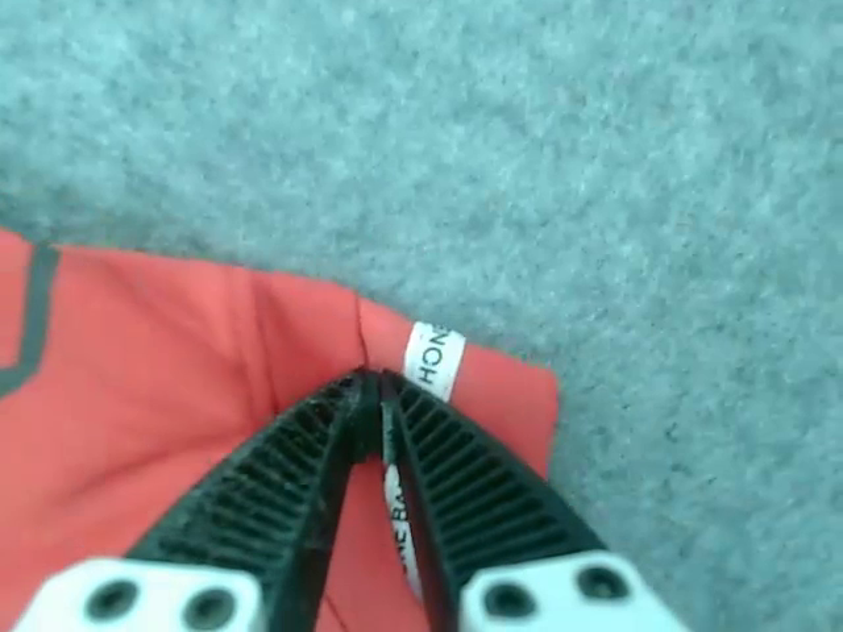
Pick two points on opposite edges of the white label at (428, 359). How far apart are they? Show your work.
Physical size: about 1.1 cm
Edge pixels: (404, 352), (457, 368)
Size in the image = sqrt((457 - 404)^2 + (368 - 352)^2) = 55 px
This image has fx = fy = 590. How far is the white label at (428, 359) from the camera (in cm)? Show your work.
Distance = focal length * physical size / size in the image = 590 * 1.1 / 55 = 11.8 cm
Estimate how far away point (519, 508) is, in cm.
9.1
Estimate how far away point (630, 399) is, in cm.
12.6
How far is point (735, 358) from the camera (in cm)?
12.5
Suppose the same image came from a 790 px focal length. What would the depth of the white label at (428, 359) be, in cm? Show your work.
Distance = focal length * physical size / size in the image = 790 * 1.1 / 55 = 15.8 cm
